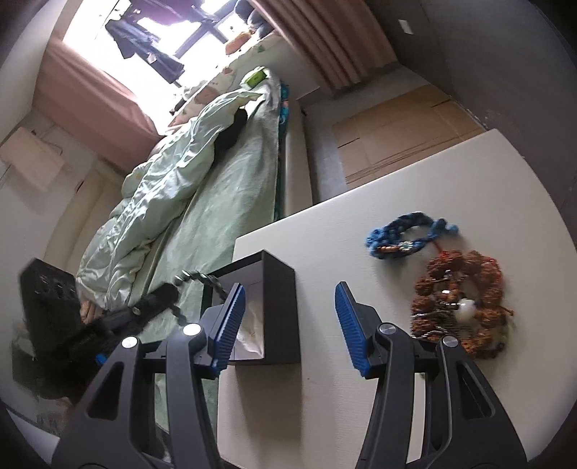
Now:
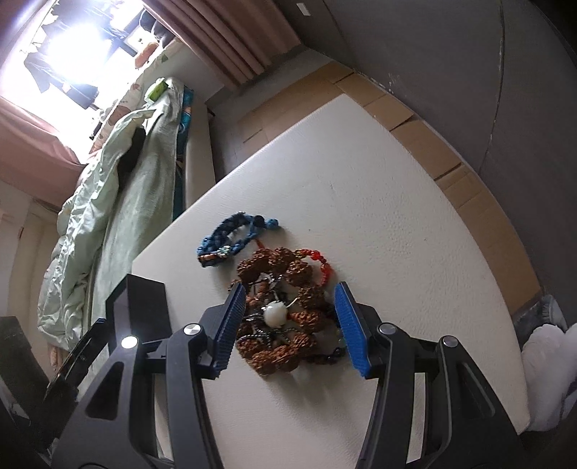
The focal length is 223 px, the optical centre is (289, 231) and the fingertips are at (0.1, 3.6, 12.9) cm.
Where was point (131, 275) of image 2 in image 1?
[265, 252]
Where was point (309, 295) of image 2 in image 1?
[495, 296]
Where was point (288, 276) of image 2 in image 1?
[484, 276]
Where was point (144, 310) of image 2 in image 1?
[277, 290]
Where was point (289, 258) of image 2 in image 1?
[481, 261]
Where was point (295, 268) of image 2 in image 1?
[490, 270]
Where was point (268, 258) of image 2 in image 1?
[465, 259]
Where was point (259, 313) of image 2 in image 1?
[442, 309]
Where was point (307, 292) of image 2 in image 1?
[494, 293]
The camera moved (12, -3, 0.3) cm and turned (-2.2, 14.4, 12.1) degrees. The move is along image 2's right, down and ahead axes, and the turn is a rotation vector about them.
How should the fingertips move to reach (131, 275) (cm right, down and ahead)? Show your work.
In image 1: (265, 252)
Lens distortion: too large to triangulate
Estimated depth ≈ 22.3 cm
Right of the camera ≈ -19.8 cm
Down from the camera ≈ 5.5 cm
Offset = (right, down, depth) - fingertips = (-19.8, 5.5, 22.3) - (0.1, 3.6, 12.9) = (-19.9, 1.9, 9.4) cm
Between the fingers? no
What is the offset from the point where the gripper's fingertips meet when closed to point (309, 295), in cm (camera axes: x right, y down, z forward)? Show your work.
In image 1: (495, 296)
Lens distortion: too large to triangulate
Estimated depth ≈ 14.2 cm
Right of the camera ≈ 1.4 cm
Down from the camera ≈ 4.2 cm
Offset = (right, down, depth) - fingertips = (1.4, 4.2, 14.2) - (0.1, 3.6, 12.9) = (1.3, 0.6, 1.3) cm
Between the fingers? maybe
